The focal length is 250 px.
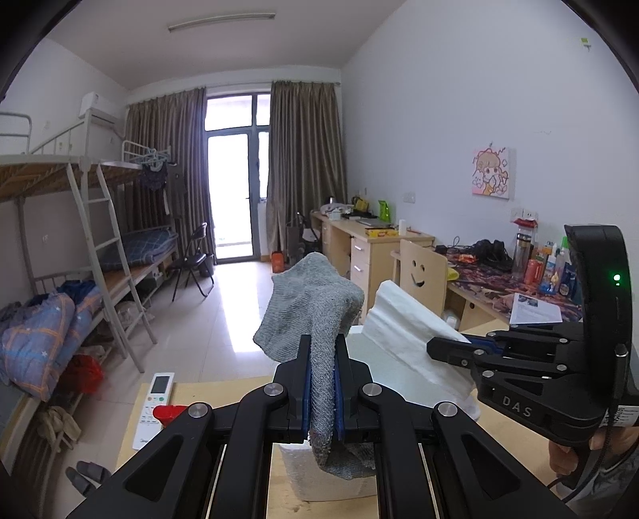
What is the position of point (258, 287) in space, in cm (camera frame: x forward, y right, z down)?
(272.4, -70.4, 10.4)

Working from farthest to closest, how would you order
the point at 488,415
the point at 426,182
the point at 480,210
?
the point at 426,182, the point at 480,210, the point at 488,415

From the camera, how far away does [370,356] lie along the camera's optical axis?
22.7cm

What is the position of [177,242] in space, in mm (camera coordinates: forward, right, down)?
(3016, -2015, -504)

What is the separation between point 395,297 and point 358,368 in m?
0.125

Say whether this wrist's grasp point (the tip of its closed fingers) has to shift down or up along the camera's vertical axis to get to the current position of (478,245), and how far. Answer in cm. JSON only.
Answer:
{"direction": "up", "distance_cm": 20.5}

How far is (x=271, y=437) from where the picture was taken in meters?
0.067

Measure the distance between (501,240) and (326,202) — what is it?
2683 mm

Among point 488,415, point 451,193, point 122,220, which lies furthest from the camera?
point 122,220

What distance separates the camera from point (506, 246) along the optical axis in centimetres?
108.2

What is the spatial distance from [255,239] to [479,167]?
10.164 feet

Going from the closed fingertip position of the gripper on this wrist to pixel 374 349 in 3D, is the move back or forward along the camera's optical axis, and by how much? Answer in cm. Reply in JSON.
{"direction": "forward", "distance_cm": 9.3}

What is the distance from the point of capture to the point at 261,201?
341.4 cm

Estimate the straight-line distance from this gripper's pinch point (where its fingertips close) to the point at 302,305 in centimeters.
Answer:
2.6

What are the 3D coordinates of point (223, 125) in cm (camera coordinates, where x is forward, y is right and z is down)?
(289.2, -143.3, -223.2)

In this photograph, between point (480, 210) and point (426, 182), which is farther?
point (426, 182)

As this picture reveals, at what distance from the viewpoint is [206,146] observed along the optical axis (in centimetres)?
287.3

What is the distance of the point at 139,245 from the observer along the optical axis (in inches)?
94.38

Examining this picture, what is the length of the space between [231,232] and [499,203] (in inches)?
132.98

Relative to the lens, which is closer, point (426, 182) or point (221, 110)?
point (426, 182)

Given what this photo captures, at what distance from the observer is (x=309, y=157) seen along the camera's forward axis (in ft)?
10.500

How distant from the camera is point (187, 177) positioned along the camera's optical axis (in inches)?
111.58

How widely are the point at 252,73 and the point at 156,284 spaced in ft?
10.461

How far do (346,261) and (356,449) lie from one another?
2488 millimetres

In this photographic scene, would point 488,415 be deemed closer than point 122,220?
Yes

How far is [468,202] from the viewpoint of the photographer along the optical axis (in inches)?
52.48

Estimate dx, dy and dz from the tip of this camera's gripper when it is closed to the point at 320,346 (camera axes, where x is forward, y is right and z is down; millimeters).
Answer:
(-30, 0, -6)
